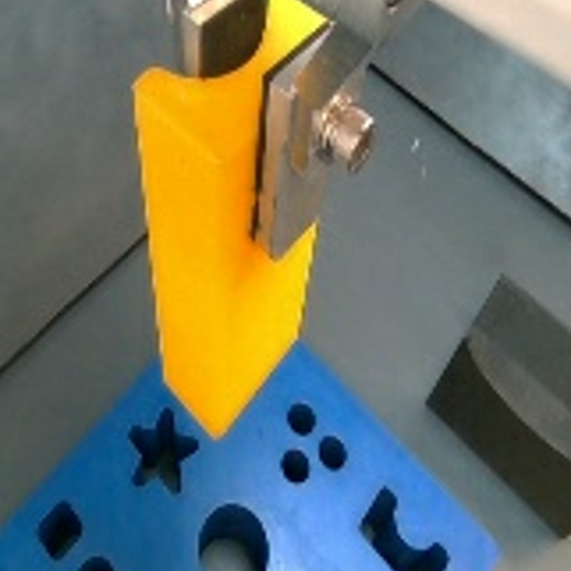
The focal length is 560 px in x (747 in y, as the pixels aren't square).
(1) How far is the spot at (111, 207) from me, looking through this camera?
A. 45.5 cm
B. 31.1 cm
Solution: A
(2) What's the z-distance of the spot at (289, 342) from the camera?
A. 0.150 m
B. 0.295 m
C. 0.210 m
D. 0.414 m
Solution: C
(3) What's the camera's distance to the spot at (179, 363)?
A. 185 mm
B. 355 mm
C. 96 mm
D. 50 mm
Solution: A
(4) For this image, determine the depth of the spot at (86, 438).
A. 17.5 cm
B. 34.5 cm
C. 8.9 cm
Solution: B
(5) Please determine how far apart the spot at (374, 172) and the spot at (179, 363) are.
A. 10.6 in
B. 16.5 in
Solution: B
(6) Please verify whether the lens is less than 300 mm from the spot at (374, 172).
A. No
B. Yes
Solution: A
